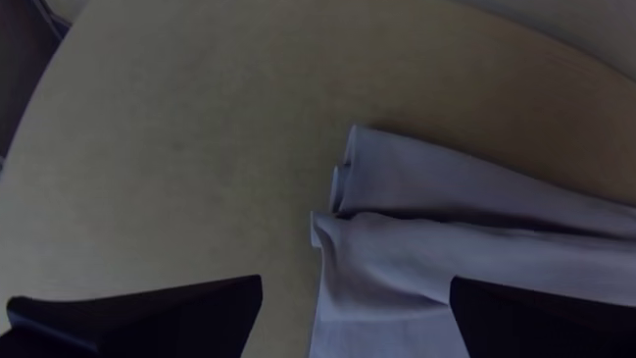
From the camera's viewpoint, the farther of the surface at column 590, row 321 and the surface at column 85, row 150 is the surface at column 85, row 150.
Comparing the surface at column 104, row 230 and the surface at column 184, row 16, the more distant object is the surface at column 184, row 16.
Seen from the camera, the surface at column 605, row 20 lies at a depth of 23 cm.
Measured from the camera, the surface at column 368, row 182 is 20 cm away.
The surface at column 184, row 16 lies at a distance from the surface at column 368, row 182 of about 21 cm.
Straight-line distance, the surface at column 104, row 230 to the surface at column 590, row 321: 24 cm.
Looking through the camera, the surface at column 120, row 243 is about 19 cm away.
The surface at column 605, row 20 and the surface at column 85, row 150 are 50 cm apart.
